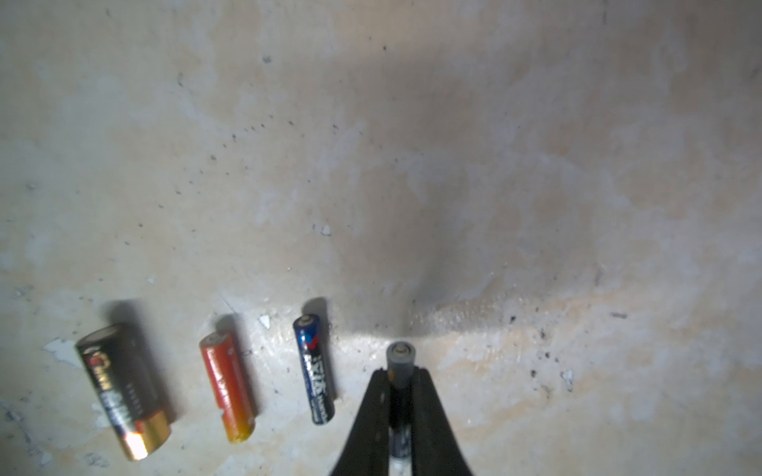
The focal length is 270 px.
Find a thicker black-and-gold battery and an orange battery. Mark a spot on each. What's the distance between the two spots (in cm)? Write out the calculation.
Thicker black-and-gold battery: at (122, 387), depth ≈ 9.7 cm
Orange battery: at (226, 386), depth ≈ 10.2 cm
Gap across the image ≈ 3.5 cm
Depth gap = 10.2 - 9.7 = 0.5 cm
Distance = sqrt(gap across the image^2 + depth gap^2) = sqrt(3.5^2 + 0.5^2) = 3.5 cm
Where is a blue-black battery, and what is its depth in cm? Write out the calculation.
Position in the image: (315, 370)
Edges: (305, 313), (322, 424)
Apparent span = sqrt((322 - 305)^2 + (424 - 313)^2) = 112 px
True span ≈ 4.4 cm
Depth = focal length * true span / apparent span = 270 * 4.4 / 112 = 10.6 cm
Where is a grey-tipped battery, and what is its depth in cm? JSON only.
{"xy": [399, 355], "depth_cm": 8.3}
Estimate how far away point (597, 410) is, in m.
0.124
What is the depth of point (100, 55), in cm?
8.4
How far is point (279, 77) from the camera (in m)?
0.087
